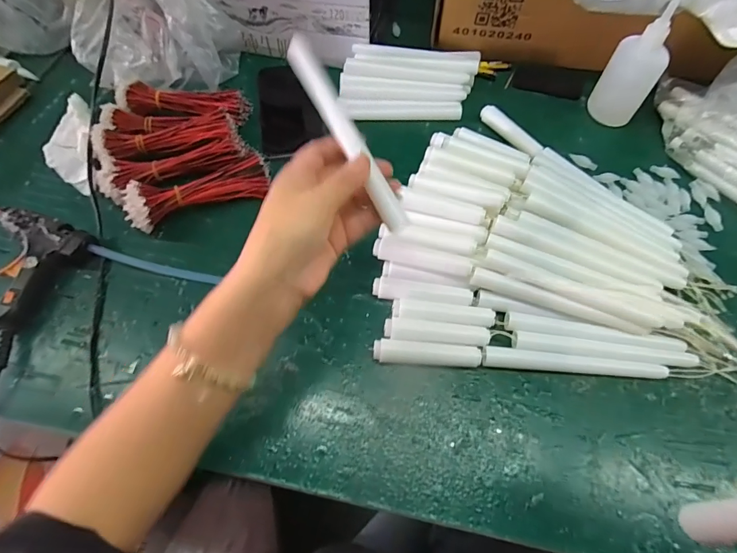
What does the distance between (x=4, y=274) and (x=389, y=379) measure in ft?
1.209

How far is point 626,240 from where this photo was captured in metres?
0.368

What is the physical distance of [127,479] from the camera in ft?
0.791

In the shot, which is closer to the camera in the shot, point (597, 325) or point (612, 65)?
point (597, 325)

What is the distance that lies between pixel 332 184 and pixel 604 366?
0.883 feet

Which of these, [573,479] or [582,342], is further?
[582,342]

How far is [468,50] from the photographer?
1.734ft

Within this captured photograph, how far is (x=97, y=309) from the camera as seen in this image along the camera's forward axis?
14.78 inches

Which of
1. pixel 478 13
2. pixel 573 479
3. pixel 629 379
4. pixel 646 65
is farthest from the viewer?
pixel 478 13

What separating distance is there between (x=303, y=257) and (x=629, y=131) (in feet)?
1.460

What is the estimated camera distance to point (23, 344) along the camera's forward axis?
360mm

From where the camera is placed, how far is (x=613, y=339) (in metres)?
0.340

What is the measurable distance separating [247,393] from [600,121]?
19.39 inches

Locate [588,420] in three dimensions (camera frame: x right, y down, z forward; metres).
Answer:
(0.177, 0.116, 0.324)

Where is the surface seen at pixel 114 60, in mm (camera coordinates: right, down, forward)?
(-280, -238, 444)

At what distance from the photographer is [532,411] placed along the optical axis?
1.077 feet

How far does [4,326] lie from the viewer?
355mm

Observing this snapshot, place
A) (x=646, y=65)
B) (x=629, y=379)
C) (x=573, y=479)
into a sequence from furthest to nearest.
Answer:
(x=646, y=65) → (x=629, y=379) → (x=573, y=479)

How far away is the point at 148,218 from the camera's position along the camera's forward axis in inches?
15.35

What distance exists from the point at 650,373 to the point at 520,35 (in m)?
0.417

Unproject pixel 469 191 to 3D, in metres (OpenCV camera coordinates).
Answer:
(0.093, -0.078, 0.372)

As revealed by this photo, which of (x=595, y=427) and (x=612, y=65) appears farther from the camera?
(x=612, y=65)

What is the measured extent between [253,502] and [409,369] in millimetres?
754
